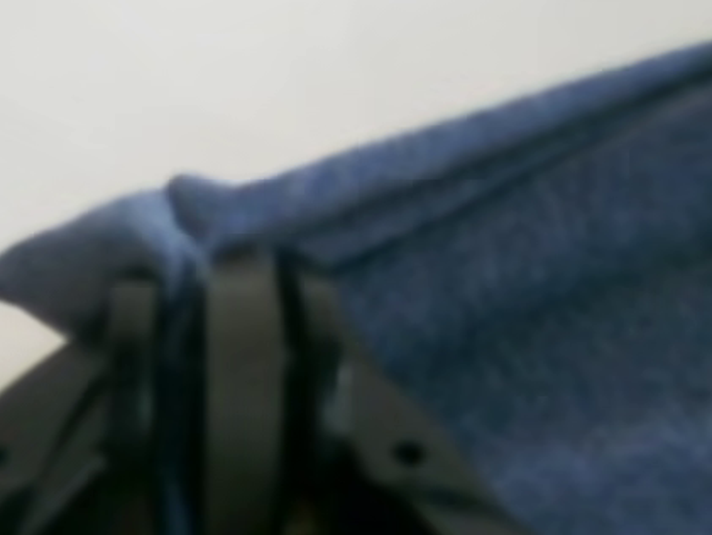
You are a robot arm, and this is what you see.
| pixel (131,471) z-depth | 8.9 cm |
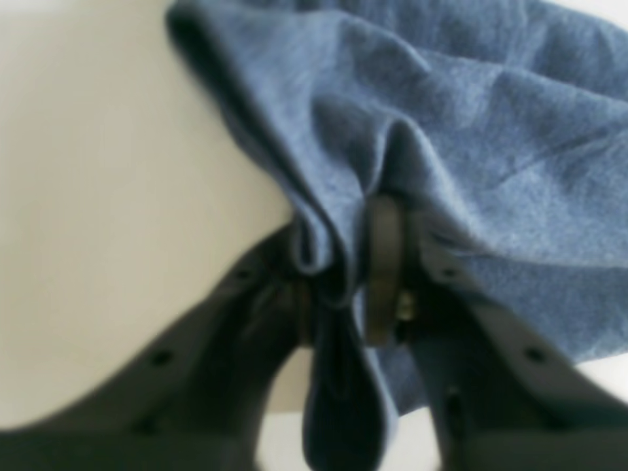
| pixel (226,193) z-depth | 11.9 cm |
